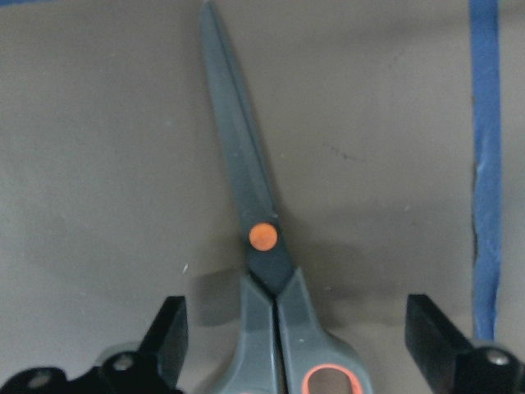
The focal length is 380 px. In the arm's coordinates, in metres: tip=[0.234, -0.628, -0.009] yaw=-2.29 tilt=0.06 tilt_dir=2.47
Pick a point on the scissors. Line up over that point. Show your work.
Scissors: pixel (283, 346)
Going straight down, the gripper lands at: (294, 334)
Gap right in the picture ≈ -0.005 m
Gap up in the picture ≈ 0.005 m (measured in the arm's xy plane; from this camera angle, the point appears below the landing spot)
Picture right, in the arm's axes = (cos(yaw), sin(yaw)) = (cos(-2.29), sin(-2.29)) = (-0.659, -0.752)
Picture up, in the arm's axes = (-sin(yaw), cos(yaw)) = (0.752, -0.659)
Move = gap right × picture right + gap up × picture up = -0.005 × (-0.659, -0.752) + 0.005 × (0.752, -0.659) = (0.007, 0.000) m
Target = tip + move = (0.234, -0.628) + (0.007, 0.000) = (0.241, -0.628) m
Length of the move = √(0.007² + 0.000²) = 0.007 m
Lined up to begin with (within 0.02 m)? 0.007 < 0.02, so yes
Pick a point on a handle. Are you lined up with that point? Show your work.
Handle: pixel (310, 350)
Going straight down, the gripper lands at: (294, 334)
Gap right in the picture ≈ 0.005 m
Gap up in the picture ≈ 0.004 m
Picture right, in the arm's axes = (cos(yaw), sin(yaw)) = (cos(-2.29), sin(-2.29)) = (-0.659, -0.752)
Picture up, in the arm's axes = (-sin(yaw), cos(yaw)) = (0.752, -0.659)
Move = gap right × picture right + gap up × picture up = 0.005 × (-0.659, -0.752) + 0.004 × (0.752, -0.659) = (0.000, -0.006) m
Target = tip + move = (0.234, -0.628) + (0.000, -0.006) = (0.234, -0.634) m
Length of the move = √(0.000² + (-0.006)²) = 0.006 m
Lined up (within 0.02 m)? 0.006 < 0.02, so yes
